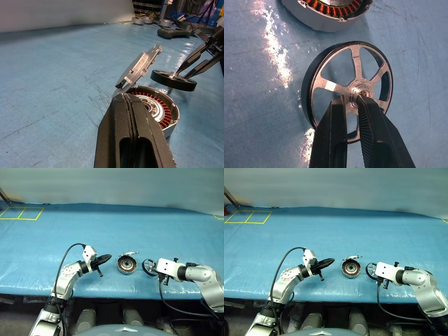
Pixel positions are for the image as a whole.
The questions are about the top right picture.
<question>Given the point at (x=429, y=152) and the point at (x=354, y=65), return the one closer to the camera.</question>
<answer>The point at (x=354, y=65)</answer>
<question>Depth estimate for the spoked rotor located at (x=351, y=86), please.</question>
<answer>0.104 m</answer>
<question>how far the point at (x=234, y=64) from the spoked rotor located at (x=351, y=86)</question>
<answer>0.099 m</answer>
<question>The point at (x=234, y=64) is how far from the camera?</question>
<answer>0.115 m</answer>
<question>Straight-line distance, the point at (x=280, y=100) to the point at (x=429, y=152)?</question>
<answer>0.216 m</answer>
